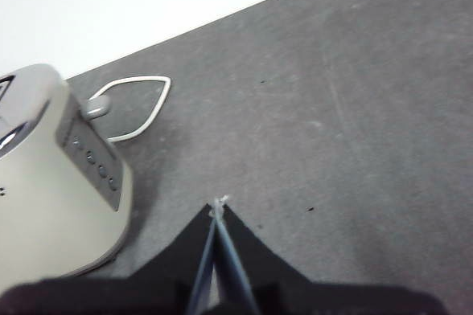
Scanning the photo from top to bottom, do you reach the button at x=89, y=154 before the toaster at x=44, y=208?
yes
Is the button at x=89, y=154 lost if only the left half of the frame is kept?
no
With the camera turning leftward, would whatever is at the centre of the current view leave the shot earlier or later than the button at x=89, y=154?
earlier
